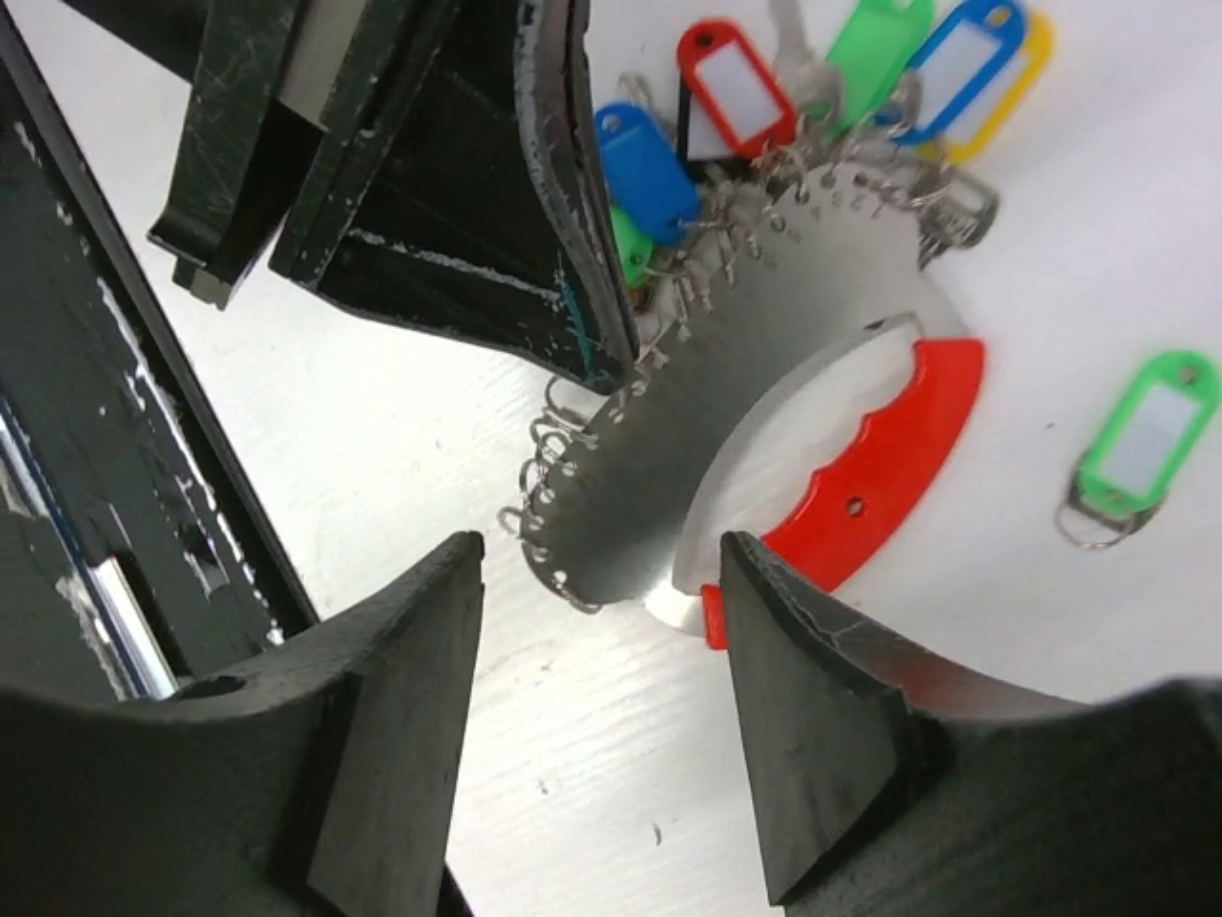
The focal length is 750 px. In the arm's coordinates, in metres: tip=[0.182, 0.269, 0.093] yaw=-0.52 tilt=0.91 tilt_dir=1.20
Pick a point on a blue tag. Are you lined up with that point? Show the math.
Blue tag: pixel (652, 186)
Where the gripper would land, going straight down: (647, 520)
Offset right in the picture: about 0.001 m
Offset up in the picture: about 0.099 m
Picture right, in the arm's axes = (cos(yaw), sin(yaw)) = (cos(-0.52), sin(-0.52)) = (0.868, -0.497)
Picture up, in the arm's axes = (-sin(yaw), cos(yaw)) = (0.497, 0.868)
Move = offset right * picture right + offset up * picture up = 0.001 * (0.868, -0.497) + 0.099 * (0.497, 0.868) = (0.050, 0.085) m
Goal = tip + move = (0.182, 0.269) + (0.050, 0.085) = (0.232, 0.354) m
Distance to move = sqrt(0.050^2 + 0.085^2) = 0.099 m
Lined up (within 0.02 m)? 0.099 >= 0.02, so no
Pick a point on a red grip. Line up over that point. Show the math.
Red grip: pixel (860, 497)
Where the gripper would land, going straight down: (647, 520)
Offset right in the picture: about 0.061 m
Offset up in the picture: about 0.007 m
Picture right, in the arm's axes = (cos(yaw), sin(yaw)) = (cos(-0.52), sin(-0.52)) = (0.868, -0.497)
Picture up, in the arm's axes = (-sin(yaw), cos(yaw)) = (0.497, 0.868)
Move = offset right * picture right + offset up * picture up = 0.061 * (0.868, -0.497) + 0.007 * (0.497, 0.868) = (0.056, -0.024) m
Goal = tip + move = (0.182, 0.269) + (0.056, -0.024) = (0.238, 0.245) m
Distance to move = sqrt(0.056^2 + (-0.024)^2) = 0.061 m
Lined up before moving (within 0.02 m)? 0.061 >= 0.02, so no
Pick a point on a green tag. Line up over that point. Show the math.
Green tag: pixel (884, 33)
Where the gripper would land, going straight down: (647, 520)
Offset right in the picture: about 0.069 m
Offset up in the picture: about 0.142 m
Picture right, in the arm's axes = (cos(yaw), sin(yaw)) = (cos(-0.52), sin(-0.52)) = (0.868, -0.497)
Picture up, in the arm's axes = (-sin(yaw), cos(yaw)) = (0.497, 0.868)
Move = offset right * picture right + offset up * picture up = 0.069 * (0.868, -0.497) + 0.142 * (0.497, 0.868) = (0.130, 0.089) m
Goal = tip + move = (0.182, 0.269) + (0.130, 0.089) = (0.312, 0.358) m
Distance to move = sqrt(0.130^2 + 0.089^2) = 0.158 m
Lined up before moving (within 0.02 m)? 0.158 >= 0.02, so no
